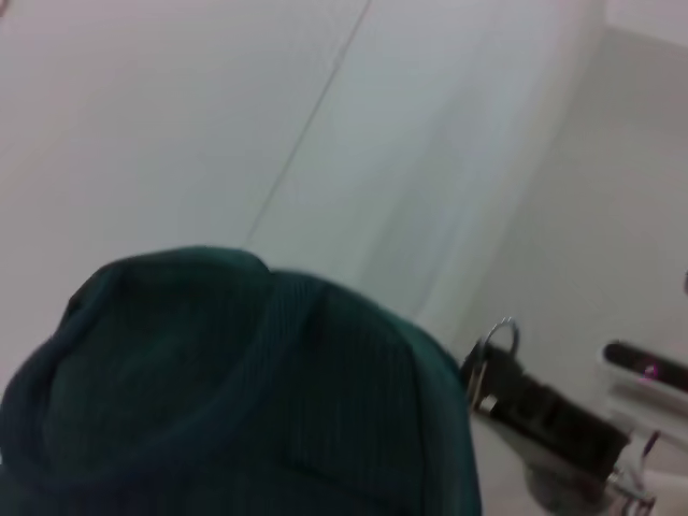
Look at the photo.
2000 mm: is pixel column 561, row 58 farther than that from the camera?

No.

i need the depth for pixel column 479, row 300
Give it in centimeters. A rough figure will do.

Roughly 159 cm.

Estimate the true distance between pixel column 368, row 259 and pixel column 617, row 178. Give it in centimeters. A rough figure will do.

Approximately 85 cm.

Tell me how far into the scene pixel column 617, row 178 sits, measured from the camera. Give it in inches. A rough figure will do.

62 in.

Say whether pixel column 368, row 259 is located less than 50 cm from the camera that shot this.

No.

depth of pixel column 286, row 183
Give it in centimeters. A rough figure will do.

About 76 cm from the camera.

